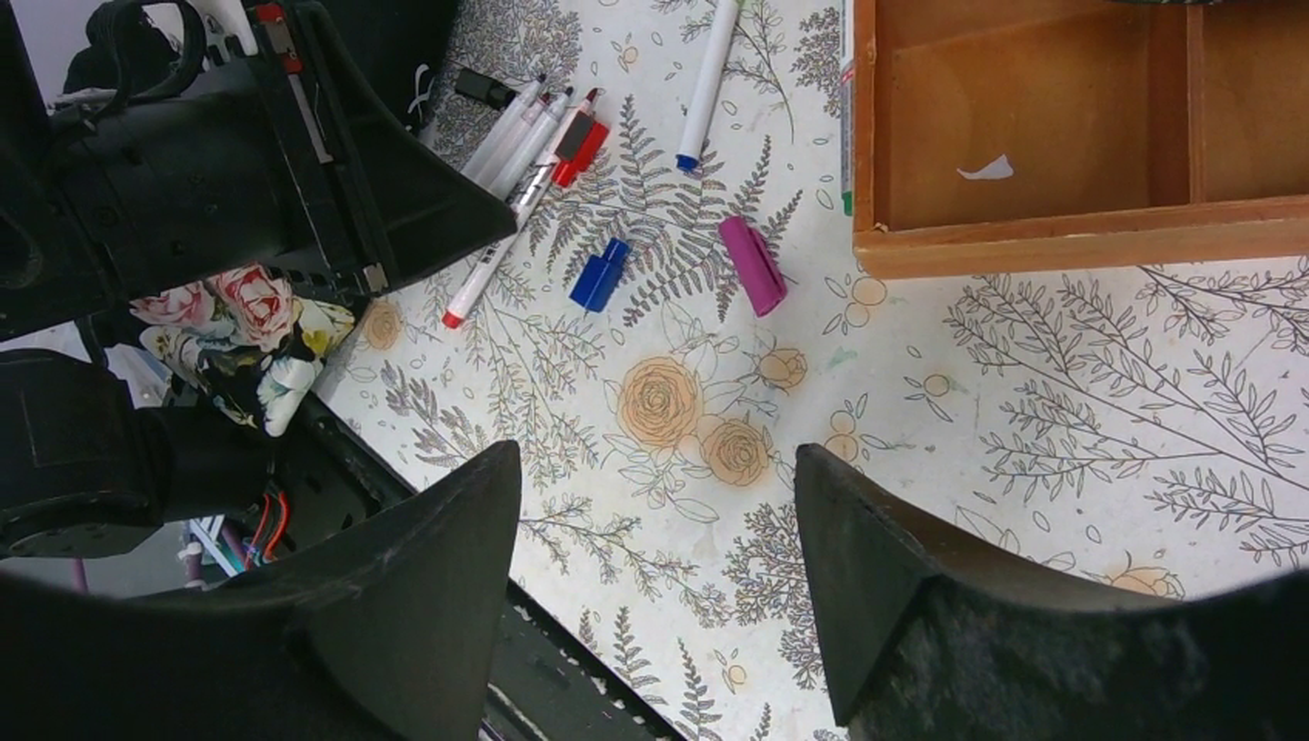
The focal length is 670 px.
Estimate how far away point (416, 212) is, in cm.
27.0
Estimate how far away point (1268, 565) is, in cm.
20.0
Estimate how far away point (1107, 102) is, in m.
0.220
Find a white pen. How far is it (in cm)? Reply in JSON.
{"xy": [696, 122], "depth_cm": 28.1}
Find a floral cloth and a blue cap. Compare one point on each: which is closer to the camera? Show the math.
Floral cloth: pixel (243, 338), depth ≈ 37.4 cm
Blue cap: pixel (602, 274), depth ≈ 29.3 cm
Comparison: 29.3 < 37.4
Closer to the camera: blue cap
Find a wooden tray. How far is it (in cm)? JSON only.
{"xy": [1138, 101], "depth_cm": 21.6}
